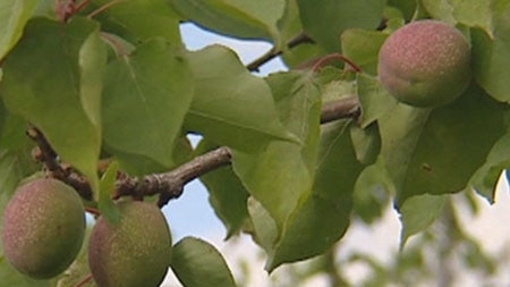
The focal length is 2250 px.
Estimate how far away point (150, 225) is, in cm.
91.3
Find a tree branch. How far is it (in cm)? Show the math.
Location: (175, 176)
Endpoints: (50, 176), (358, 115)
Apparent span = sqrt((358 - 50)^2 + (176 - 115)^2) = 314 px
Physical span ≈ 13.7 cm
Distance from the camera = focal length * physical span / apparent span = 2250 * 13.7 / 314 = 98.2 cm
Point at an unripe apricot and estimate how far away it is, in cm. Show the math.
Location: (425, 64)
Endpoints: (377, 68), (469, 59)
Apparent span = sqrt((469 - 377)^2 + (68 - 59)^2) = 92 px
Physical span ≈ 3.7 cm
Distance from the camera = focal length * physical span / apparent span = 2250 * 3.7 / 92 = 90.5 cm
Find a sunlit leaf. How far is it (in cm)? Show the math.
Location: (285, 157)
Endpoints: (279, 229), (303, 74)
Apparent span = sqrt((303 - 279)^2 + (229 - 74)^2) = 157 px
Physical span ≈ 6.5 cm
Distance from the camera = focal length * physical span / apparent span = 2250 * 6.5 / 157 = 93.2 cm
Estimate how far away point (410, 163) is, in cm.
94.9
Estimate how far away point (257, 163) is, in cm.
93.7
